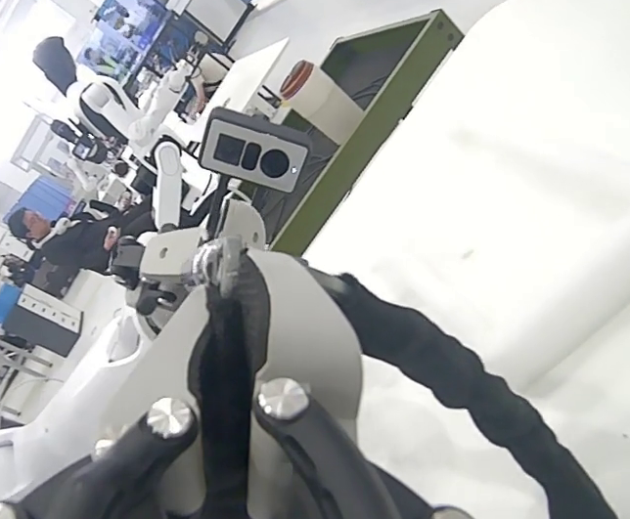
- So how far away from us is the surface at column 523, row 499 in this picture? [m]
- Looks like 0.312 m.
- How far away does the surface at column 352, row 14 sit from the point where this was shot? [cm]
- The camera is 335.8 cm from the surface at column 352, row 14.
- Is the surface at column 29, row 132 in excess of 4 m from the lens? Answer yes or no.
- yes
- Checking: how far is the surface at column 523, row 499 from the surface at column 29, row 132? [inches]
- Just about 242.5 in.
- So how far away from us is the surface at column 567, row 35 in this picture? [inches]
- Roughly 20.4 in.
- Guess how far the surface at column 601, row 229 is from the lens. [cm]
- The depth is 36.3 cm.
